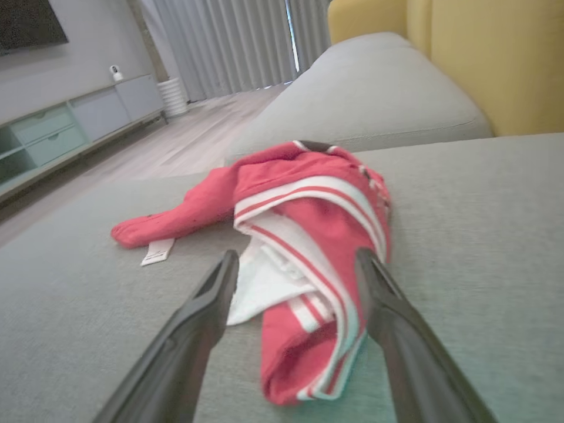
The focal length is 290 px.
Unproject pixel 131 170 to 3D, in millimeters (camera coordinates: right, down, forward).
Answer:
(-997, -268, 1980)

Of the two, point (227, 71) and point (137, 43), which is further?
point (227, 71)

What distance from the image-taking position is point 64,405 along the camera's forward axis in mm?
174

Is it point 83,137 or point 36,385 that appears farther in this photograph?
point 83,137

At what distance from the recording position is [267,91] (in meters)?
3.390

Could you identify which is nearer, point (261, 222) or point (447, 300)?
point (447, 300)

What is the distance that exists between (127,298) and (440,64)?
4.075ft

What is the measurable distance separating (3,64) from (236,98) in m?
2.040

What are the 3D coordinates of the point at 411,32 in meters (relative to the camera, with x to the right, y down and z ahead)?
(0.808, -1.119, 1.841)

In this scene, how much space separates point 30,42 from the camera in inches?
86.63

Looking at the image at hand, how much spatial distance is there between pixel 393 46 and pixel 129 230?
154.4 centimetres

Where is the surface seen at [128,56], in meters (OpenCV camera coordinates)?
(-1.580, -1.596, 3.135)

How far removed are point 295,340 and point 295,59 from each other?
3.850 meters

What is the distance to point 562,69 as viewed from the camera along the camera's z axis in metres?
0.387

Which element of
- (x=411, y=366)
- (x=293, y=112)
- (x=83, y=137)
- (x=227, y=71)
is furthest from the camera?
(x=227, y=71)

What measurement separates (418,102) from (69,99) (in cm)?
245.5

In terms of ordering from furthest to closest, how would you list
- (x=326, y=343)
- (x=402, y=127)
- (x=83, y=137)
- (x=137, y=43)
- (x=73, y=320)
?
(x=137, y=43) → (x=83, y=137) → (x=402, y=127) → (x=73, y=320) → (x=326, y=343)

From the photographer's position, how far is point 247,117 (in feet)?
8.349

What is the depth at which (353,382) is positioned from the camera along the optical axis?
0.453 ft

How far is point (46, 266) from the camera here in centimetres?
32.5

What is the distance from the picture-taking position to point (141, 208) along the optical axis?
391mm

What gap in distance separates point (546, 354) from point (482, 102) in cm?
63.5

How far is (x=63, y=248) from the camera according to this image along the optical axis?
34.8cm
